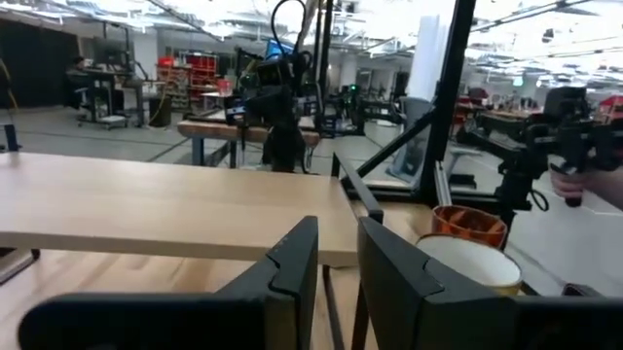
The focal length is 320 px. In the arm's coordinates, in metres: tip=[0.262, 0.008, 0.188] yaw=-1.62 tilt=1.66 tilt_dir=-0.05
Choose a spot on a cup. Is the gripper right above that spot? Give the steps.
Cup: at (474, 259)
Where the gripper would land: below the image
Gap right in the image ≈ 0.151 m
Gap up in the image ≈ 0.167 m
Image right, in the arm's axes = (cos(yaw), sin(yaw)) = (cos(-1.62), sin(-1.62)) = (-0.049, -0.999)
Image up, in the arm's axes = (-sin(yaw), cos(yaw)) = (0.999, -0.049)
Move = gap right × image right + gap up × image up = 0.151 × (-0.049, -0.999) + 0.167 × (0.999, -0.049) = (0.159, -0.159) m
Goal = tip + move = (0.262, 0.008) + (0.159, -0.159) = (0.421, -0.151) m
Length of the move = √(0.159² + (-0.159)²) = 0.225 m
Lined up (within 0.02 m)? 0.225 ≥ 0.02, so no
